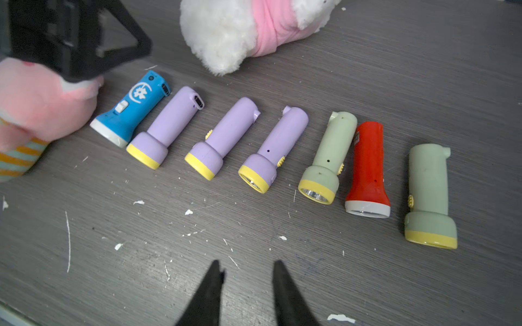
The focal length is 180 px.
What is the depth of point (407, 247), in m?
0.239
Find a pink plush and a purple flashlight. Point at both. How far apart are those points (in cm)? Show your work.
Pink plush: pixel (46, 105), depth ≈ 22.6 cm
Purple flashlight: pixel (207, 153), depth ≈ 23.4 cm
Gap across the image ≈ 20.6 cm
Depth gap = 23.4 - 22.6 = 0.8 cm
Total distance = √(gap across the image² + depth gap²) = √(20.6² + 0.8²) = 20.6 cm
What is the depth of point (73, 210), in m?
0.267
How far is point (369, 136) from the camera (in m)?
0.238
